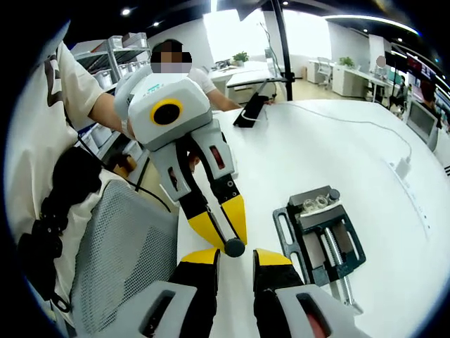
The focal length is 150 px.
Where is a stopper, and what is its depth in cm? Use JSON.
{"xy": [234, 248], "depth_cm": 11.9}
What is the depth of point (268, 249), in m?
0.216
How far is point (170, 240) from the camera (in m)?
0.272
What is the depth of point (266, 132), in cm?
43.8
